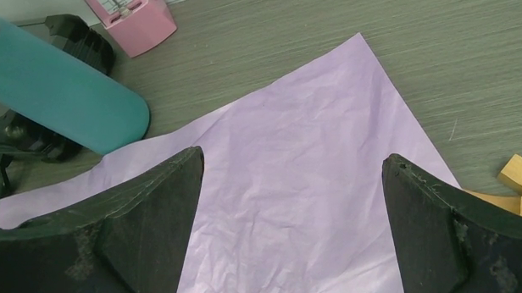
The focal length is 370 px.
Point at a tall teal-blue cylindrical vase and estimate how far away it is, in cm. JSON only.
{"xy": [27, 74], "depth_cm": 37.4}
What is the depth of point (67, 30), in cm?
53.3
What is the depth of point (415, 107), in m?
0.43
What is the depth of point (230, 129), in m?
0.49
